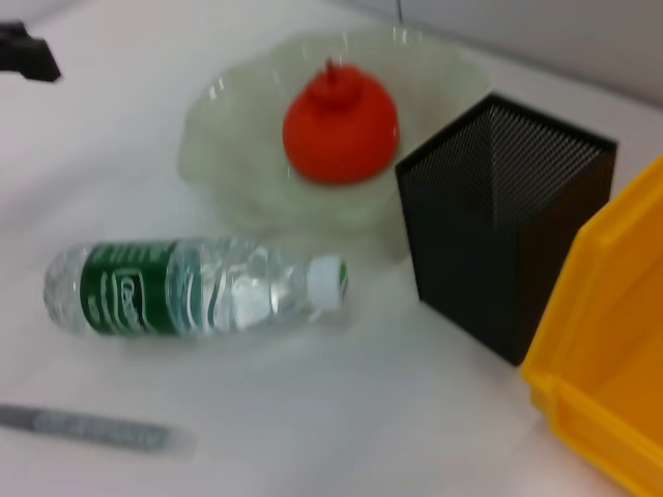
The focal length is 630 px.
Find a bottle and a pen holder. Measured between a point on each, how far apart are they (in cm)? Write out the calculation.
Bottle: at (184, 287), depth ≈ 35.6 cm
Pen holder: at (500, 191), depth ≈ 35.9 cm
Difference across the image ≈ 18.8 cm
Depth difference = 35.9 - 35.6 = 0.3 cm
Total distance = √(difference across the image² + depth difference²) = √(18.8² + 0.3²) = 18.8 cm
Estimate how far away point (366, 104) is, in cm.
43.3
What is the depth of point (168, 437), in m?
0.35
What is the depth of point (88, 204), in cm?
50.7
